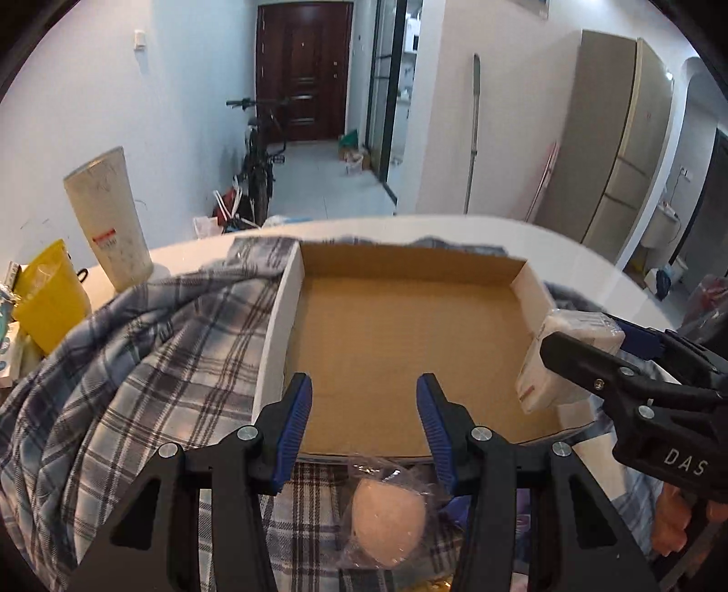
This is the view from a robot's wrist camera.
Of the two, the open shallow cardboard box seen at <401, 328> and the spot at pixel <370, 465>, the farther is the open shallow cardboard box seen at <401, 328>.
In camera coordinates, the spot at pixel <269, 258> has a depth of 30.3 centimetres.
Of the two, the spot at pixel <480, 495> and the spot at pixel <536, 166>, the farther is the spot at pixel <536, 166>.
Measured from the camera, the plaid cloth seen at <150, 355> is 18.0 centimetres away.
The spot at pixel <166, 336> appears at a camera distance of 19.5 centimetres.
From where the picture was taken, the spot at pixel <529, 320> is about 24.6 centimetres away.
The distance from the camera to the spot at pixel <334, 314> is 24.5 centimetres.
